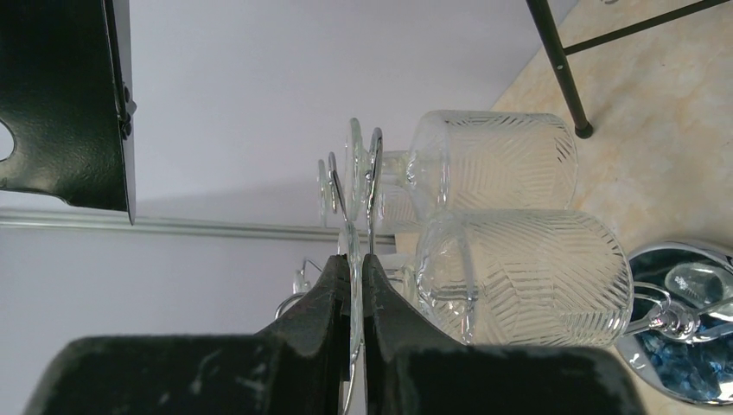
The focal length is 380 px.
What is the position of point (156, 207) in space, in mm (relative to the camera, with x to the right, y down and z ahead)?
(-487, -5, 862)

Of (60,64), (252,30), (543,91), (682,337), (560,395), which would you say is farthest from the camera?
(543,91)

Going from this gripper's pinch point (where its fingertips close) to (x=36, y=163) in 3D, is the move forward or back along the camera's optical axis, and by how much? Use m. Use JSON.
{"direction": "forward", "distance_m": 0.023}

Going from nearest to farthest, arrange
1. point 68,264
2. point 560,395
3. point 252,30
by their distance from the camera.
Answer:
point 560,395 → point 252,30 → point 68,264

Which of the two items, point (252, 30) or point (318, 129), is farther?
point (318, 129)

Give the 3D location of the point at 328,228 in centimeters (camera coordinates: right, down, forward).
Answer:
(-10.3, 5.1, 102.2)

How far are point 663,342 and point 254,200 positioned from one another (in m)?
0.77

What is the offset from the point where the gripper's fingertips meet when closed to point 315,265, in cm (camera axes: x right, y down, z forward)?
(-12.5, 12.1, 79.8)

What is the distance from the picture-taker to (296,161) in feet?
2.48

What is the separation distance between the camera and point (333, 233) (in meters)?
1.03

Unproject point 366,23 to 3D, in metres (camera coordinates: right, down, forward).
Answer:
(-0.001, -0.250, 0.501)

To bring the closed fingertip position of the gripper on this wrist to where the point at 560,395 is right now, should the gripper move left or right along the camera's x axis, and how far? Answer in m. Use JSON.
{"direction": "right", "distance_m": 0.020}

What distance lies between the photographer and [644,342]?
35.6cm

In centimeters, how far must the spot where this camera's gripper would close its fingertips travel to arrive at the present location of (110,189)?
12.5

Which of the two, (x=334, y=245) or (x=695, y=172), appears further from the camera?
(x=334, y=245)

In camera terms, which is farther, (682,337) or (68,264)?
(68,264)

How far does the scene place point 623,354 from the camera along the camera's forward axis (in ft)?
1.24

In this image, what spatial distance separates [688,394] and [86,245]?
106.7 centimetres

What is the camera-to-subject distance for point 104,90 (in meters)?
0.15

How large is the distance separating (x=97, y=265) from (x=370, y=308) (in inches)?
38.27

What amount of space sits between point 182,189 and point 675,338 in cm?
84.2

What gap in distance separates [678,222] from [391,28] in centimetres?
40.3

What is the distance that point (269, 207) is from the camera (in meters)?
0.90

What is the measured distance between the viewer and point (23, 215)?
0.81 m

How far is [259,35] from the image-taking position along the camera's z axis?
504mm

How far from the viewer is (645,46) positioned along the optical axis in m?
0.40

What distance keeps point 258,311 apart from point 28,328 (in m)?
0.45
